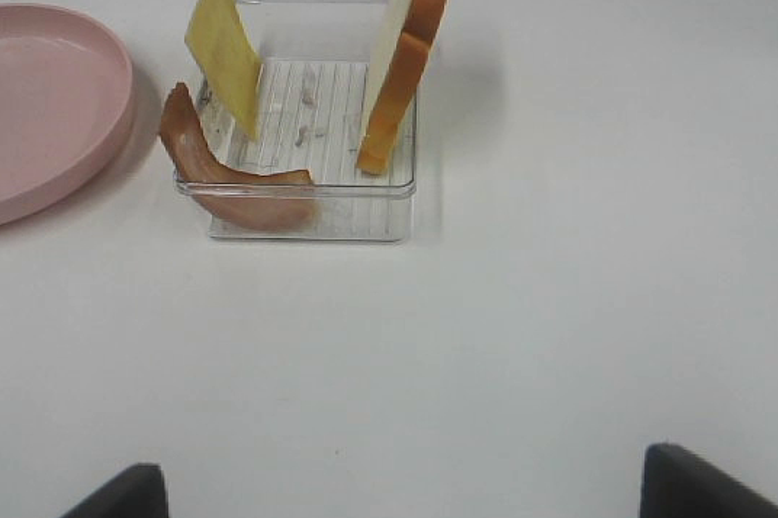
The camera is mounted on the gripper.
I want a half-size crop that includes the cheese at [216, 41]. Which half do I discard, right or left?
right
Splitting the image with a vertical line between the cheese at [216, 41] and the top bread slice at [401, 84], is the top bread slice at [401, 84] in the left or right part?
right
